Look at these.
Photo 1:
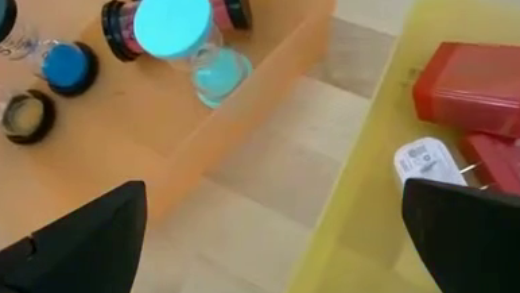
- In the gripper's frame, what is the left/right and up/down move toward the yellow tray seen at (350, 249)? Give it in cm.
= right by 5.8 / down by 10.9
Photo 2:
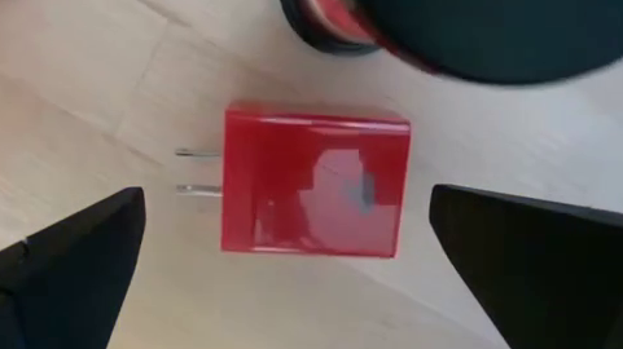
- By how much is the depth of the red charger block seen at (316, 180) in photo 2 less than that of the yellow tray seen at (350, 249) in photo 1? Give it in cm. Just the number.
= 13.9
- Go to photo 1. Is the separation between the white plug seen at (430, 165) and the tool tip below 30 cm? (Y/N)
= Y.
